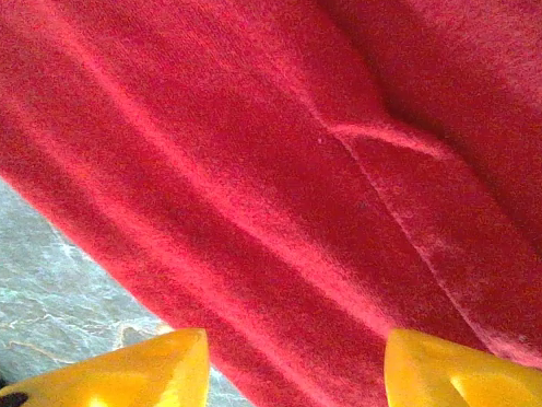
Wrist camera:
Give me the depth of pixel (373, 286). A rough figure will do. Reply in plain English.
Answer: From where the picture was taken, pixel (373, 286) is about 105 mm away.
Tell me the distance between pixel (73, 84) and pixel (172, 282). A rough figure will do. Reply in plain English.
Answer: The real-world distance between pixel (73, 84) and pixel (172, 282) is approximately 67 mm.
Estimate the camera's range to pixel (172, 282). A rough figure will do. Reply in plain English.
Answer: The photo places pixel (172, 282) at a depth of 143 mm.
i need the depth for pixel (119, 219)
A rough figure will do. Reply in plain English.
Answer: Pixel (119, 219) sits 138 mm from the camera.
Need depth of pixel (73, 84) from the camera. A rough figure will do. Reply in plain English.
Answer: From where the picture was taken, pixel (73, 84) is about 124 mm away.
